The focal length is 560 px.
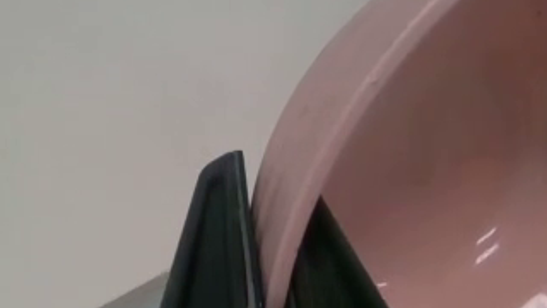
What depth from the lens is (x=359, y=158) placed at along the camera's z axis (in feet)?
0.446

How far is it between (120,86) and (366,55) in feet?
1.697

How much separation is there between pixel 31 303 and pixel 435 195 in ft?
0.932

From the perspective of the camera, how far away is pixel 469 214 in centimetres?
16.0

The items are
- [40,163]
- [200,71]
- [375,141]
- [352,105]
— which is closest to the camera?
[352,105]

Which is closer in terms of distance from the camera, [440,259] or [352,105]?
[352,105]

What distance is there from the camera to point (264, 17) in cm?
74.1

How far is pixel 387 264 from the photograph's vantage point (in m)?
0.154

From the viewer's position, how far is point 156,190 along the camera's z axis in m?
0.446

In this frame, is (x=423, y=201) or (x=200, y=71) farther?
(x=200, y=71)

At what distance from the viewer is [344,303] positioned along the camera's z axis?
82 mm

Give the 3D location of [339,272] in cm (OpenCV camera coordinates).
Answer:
(1.0, 1.8, 8.7)

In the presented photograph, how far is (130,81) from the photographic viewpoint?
0.581 m

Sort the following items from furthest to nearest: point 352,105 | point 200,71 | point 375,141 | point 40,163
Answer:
point 200,71 > point 40,163 > point 375,141 > point 352,105

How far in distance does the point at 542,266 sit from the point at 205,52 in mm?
536

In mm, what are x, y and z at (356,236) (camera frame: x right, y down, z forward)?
(21, 21, 146)

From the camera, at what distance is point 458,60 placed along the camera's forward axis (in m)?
0.135

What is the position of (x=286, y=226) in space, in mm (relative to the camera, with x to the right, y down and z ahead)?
(2, 11, 82)

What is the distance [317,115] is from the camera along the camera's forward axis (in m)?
0.091

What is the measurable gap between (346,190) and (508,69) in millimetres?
48

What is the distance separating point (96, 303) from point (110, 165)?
0.489ft

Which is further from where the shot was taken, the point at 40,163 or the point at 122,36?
the point at 122,36

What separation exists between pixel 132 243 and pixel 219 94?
0.228m
